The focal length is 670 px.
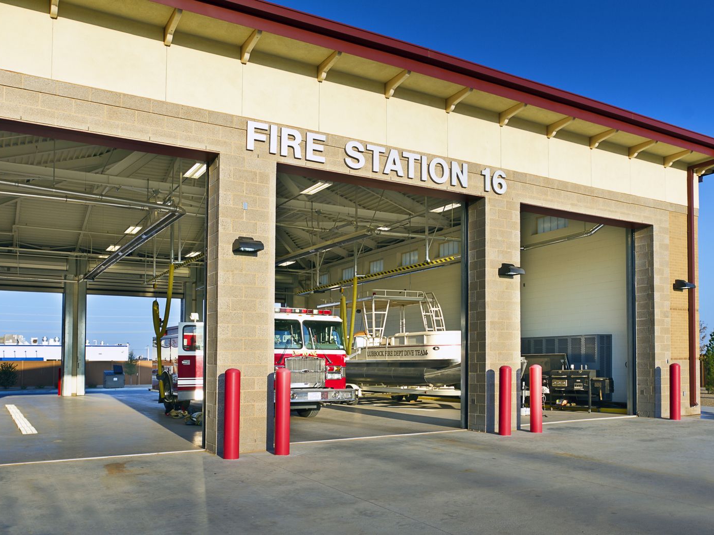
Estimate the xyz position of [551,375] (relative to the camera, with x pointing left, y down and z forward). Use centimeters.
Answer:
(-510, 285, 1743)

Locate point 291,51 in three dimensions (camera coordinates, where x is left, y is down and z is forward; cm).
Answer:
(97, -321, 988)

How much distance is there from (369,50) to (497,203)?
3.76 metres

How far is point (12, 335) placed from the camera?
61562 millimetres

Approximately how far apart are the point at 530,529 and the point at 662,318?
10497 mm

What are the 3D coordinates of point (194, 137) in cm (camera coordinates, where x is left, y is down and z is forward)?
(225, -180, 924)

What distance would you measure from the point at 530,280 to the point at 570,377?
4.34 m

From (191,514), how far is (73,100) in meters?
5.50

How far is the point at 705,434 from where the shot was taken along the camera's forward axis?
1164 cm

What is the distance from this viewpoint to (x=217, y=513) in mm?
5728

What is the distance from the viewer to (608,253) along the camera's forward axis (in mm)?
17449

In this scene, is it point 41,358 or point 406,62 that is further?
point 41,358

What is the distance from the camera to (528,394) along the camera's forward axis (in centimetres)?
1642

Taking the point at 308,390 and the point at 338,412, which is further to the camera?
the point at 338,412

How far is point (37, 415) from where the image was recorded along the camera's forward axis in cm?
1586

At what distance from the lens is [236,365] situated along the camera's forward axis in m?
9.15

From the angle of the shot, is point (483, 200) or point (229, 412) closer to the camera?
point (229, 412)

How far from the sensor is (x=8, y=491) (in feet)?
21.7

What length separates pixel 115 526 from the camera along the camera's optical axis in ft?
17.4

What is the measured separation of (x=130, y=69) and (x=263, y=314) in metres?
3.76

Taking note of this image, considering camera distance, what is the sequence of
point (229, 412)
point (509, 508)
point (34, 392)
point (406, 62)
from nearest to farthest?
point (509, 508)
point (229, 412)
point (406, 62)
point (34, 392)

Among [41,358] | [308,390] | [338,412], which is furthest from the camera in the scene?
[41,358]

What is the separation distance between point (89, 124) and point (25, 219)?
16.4m
